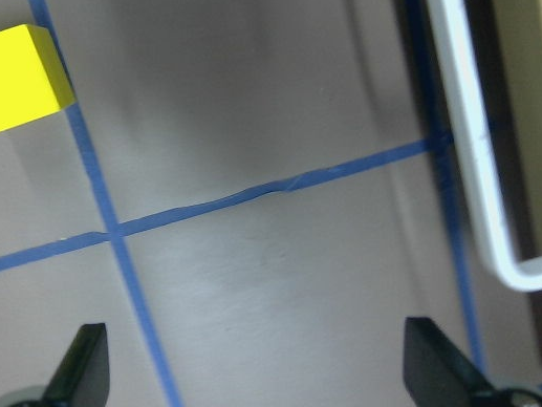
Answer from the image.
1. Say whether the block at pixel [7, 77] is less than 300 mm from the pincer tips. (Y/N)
Y
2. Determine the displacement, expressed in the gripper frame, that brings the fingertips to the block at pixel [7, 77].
left by 129 mm, up by 89 mm, forward by 121 mm
